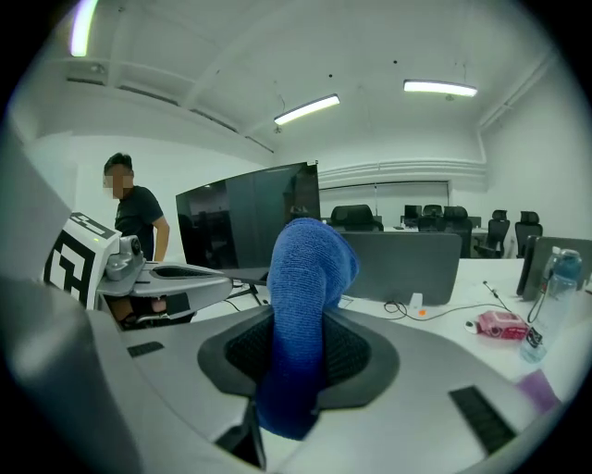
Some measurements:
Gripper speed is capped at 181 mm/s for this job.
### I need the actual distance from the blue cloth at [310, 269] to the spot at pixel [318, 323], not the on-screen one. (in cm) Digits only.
3.8

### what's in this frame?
A fisheye view of an office where a gripper holds a blue fabric item over a white desk, with monitors, office chairs and a person in a dark shirt behind it.

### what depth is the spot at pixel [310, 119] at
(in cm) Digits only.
268.6

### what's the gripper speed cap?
181 mm/s

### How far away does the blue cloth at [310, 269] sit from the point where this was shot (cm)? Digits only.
9.8

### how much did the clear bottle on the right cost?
Can't tell from a photo.

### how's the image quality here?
Usable and fairly well lit by ceiling lights, but a bit soft, with strong fisheye distortion and dark corners.

